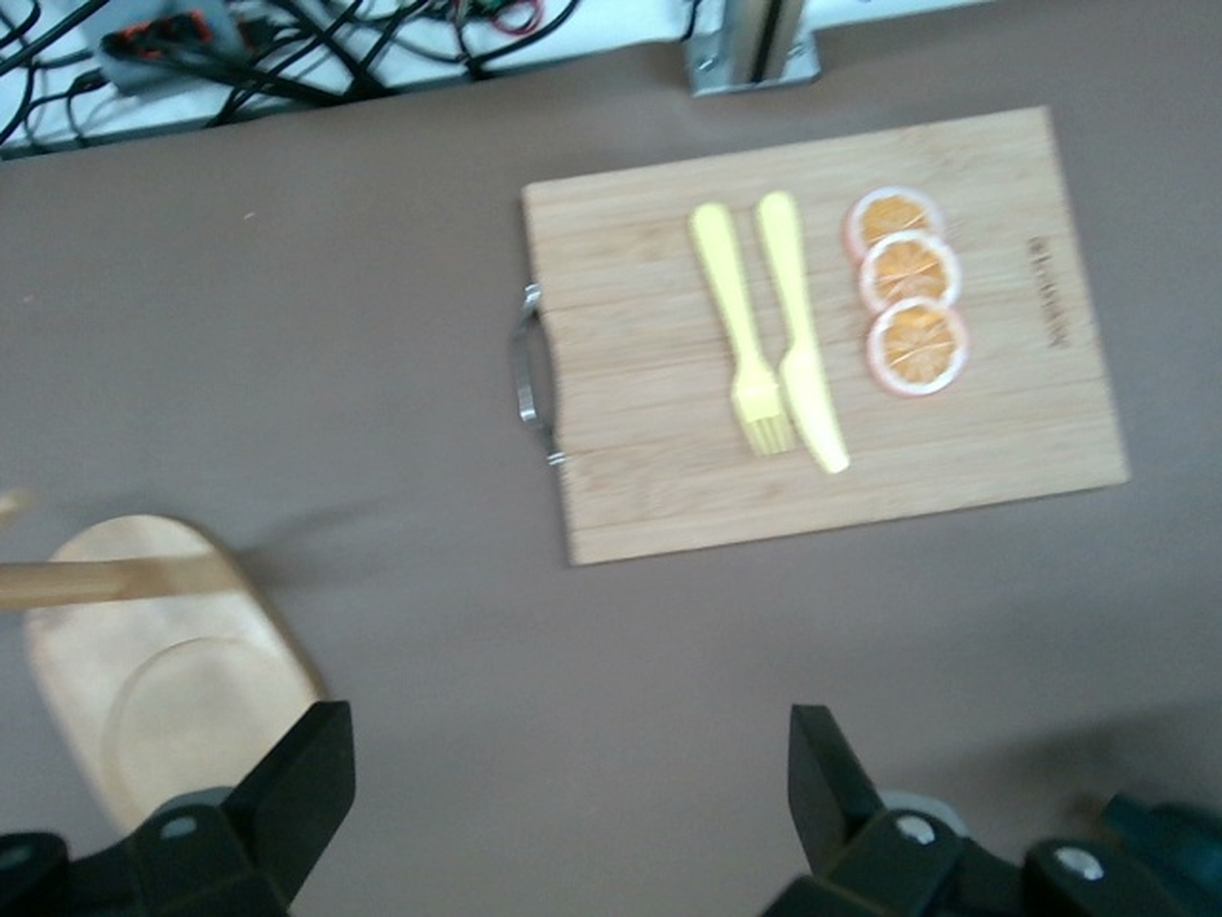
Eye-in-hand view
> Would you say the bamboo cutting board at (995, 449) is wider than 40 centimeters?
no
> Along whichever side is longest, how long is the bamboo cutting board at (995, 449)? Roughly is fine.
That's around 35 centimeters.
